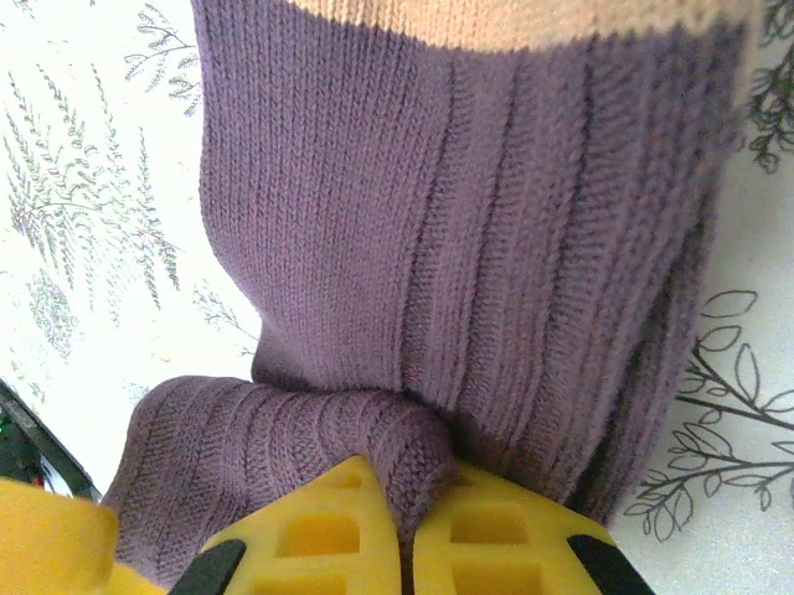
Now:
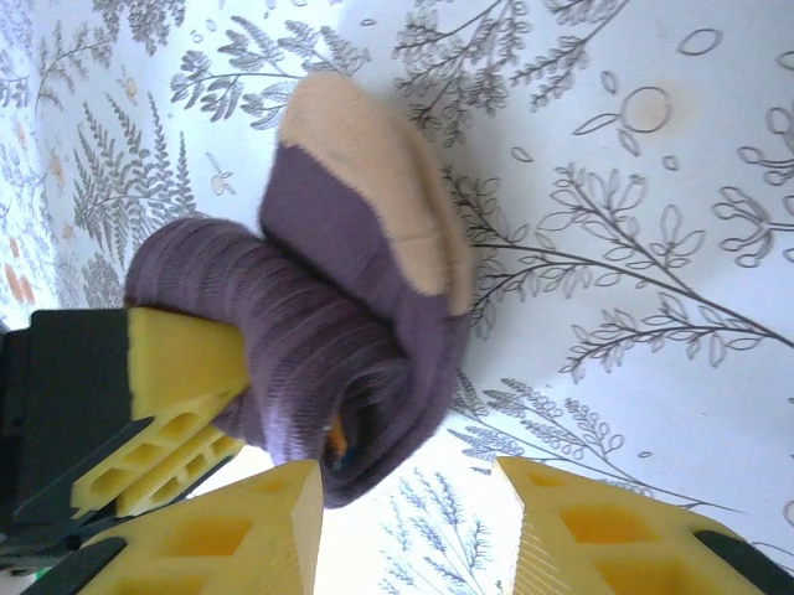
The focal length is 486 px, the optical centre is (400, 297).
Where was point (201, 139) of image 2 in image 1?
[170, 139]
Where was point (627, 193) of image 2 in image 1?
out of view
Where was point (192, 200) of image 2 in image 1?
[159, 226]
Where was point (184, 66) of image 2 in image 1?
[142, 26]
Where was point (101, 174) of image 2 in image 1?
[37, 169]
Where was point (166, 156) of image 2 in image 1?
[121, 159]
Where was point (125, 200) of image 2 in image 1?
[70, 209]
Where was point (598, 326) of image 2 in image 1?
out of view
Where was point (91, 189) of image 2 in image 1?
[27, 187]
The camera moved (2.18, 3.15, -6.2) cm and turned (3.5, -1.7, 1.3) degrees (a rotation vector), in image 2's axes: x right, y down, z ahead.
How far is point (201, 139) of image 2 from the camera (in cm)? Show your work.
In image 1: (170, 139)
Lens distortion: small
With the camera's turn undone = (170, 139) rotated by (-3.5, 1.7, -1.3) degrees = (188, 178)
Parallax in y = 178 - 139 = 39 px
Pixels from centre = 178 - 297 = -119 px
Depth = (focal length * move down - pixels from centre * move ahead) / parallax = (486 * 3.15 - (-119) * (-6.2)) / 39 = (1530.9 - 737.8) / 39 = 793.1 / 39 = 20.3 cm
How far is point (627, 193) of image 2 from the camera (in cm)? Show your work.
In image 1: out of view, so can't triangulate
Depth by eye ≈ 10.3 cm
